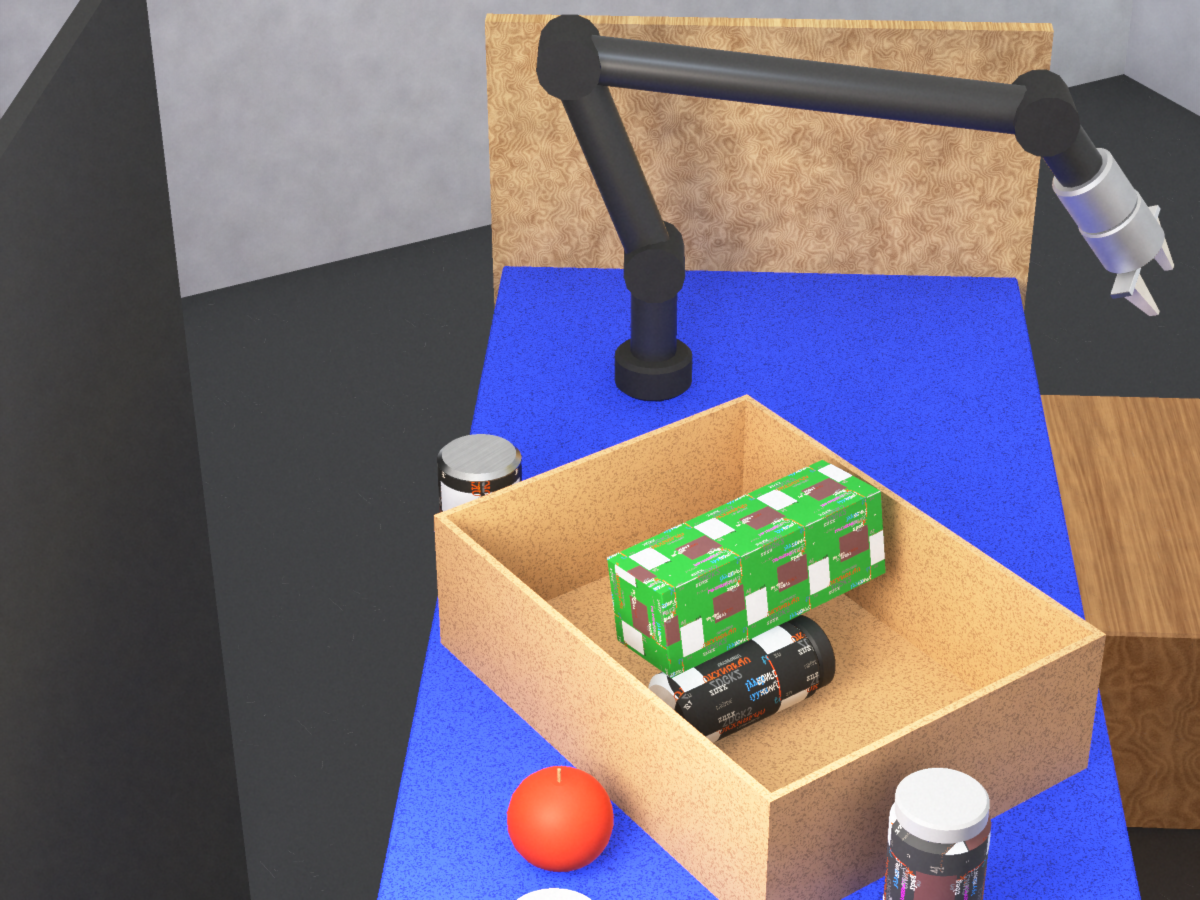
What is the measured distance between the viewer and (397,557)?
354.1cm

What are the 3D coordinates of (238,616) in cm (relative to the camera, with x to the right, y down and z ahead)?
(-53.4, 24.6, 341.5)

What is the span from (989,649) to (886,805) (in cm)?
21.7

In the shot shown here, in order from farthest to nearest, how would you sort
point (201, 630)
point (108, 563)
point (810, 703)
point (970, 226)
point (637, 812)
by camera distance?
point (201, 630), point (970, 226), point (108, 563), point (810, 703), point (637, 812)

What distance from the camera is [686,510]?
74.53 inches

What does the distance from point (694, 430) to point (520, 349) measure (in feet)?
1.223

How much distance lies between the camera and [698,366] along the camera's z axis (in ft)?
7.084

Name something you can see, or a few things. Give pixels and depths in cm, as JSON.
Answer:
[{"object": "jar", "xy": [938, 838], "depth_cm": 145.5}]

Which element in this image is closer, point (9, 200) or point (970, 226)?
point (9, 200)

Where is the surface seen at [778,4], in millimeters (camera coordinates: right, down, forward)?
(352, -879, 4562)

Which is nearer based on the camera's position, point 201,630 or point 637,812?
point 637,812

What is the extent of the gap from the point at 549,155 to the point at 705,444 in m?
0.501

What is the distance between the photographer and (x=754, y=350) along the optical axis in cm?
218.4

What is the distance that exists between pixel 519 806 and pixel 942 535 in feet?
1.277

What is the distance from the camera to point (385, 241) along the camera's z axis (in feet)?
14.421

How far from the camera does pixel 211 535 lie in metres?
3.594

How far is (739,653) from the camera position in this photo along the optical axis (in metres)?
1.682

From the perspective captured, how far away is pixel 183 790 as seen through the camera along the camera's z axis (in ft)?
8.089
